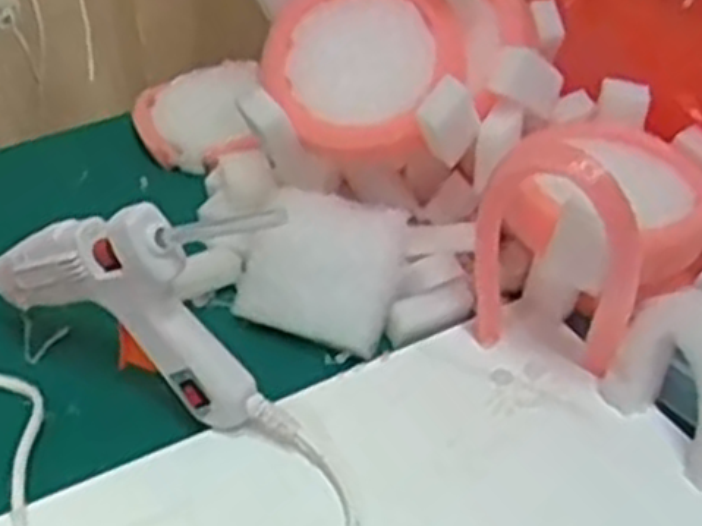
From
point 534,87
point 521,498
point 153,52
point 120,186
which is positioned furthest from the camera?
point 153,52

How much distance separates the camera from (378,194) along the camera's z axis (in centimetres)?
60.8

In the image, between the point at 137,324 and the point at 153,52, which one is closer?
the point at 137,324

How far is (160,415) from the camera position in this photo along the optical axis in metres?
0.508

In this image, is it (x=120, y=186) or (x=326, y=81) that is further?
(x=120, y=186)

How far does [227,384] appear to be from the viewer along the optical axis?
0.478 metres

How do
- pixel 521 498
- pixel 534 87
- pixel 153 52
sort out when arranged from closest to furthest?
pixel 521 498 → pixel 534 87 → pixel 153 52

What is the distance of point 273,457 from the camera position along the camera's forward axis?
1.571 feet

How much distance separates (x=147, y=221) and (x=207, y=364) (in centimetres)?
7.2

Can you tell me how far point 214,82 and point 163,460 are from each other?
0.962 ft

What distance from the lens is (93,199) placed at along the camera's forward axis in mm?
651

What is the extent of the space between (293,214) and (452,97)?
0.102m

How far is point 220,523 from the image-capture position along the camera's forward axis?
18.01 inches

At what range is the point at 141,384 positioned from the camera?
1.686 feet

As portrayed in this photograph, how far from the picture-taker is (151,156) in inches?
26.30

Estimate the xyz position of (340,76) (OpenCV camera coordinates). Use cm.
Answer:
(-0.5, -9.4, 53.5)

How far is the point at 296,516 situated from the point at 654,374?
17.5cm

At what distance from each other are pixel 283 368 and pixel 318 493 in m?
0.087

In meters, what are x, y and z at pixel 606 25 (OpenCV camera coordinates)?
(0.151, -0.140, 0.634)

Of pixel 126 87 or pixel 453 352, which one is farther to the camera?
pixel 126 87

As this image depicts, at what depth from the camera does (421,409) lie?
0.501m

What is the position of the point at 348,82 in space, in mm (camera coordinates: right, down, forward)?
(-2, -90, 533)

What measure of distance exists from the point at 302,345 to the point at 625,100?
21.0 centimetres
